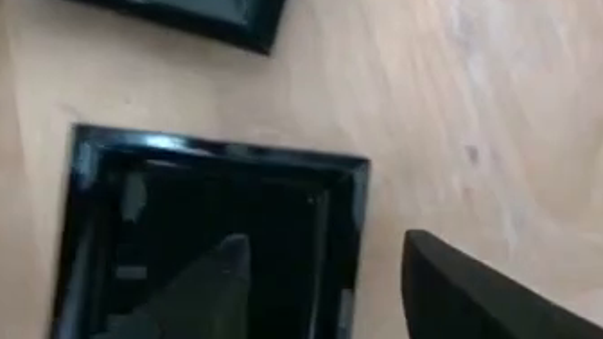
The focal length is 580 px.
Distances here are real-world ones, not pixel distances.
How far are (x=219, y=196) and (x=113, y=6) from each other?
49 mm

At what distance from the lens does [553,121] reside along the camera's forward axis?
0.452 ft

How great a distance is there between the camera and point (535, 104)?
0.452 ft

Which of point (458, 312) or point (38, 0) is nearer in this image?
point (458, 312)

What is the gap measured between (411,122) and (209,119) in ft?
0.16

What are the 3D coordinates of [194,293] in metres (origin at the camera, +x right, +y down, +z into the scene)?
(-0.014, 0.017, 0.077)

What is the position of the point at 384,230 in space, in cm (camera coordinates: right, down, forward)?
(1.9, 1.4, 13.6)

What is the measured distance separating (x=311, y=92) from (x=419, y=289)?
0.192 feet

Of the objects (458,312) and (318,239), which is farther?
(318,239)

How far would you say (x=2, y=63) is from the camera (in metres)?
0.13

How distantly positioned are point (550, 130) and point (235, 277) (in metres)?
0.09

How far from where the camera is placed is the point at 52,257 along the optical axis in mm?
134

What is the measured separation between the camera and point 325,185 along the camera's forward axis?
0.13 metres

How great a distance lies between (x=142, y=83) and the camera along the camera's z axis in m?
0.14

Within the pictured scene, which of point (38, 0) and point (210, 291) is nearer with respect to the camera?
point (210, 291)

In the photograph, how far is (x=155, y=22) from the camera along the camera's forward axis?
0.420 ft

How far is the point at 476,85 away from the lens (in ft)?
0.45

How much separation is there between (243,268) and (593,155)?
0.09 meters

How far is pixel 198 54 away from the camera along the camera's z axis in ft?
0.45

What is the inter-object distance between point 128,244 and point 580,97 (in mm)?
110

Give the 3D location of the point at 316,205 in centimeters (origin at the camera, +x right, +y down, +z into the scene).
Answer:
(0.3, 0.8, 13.0)
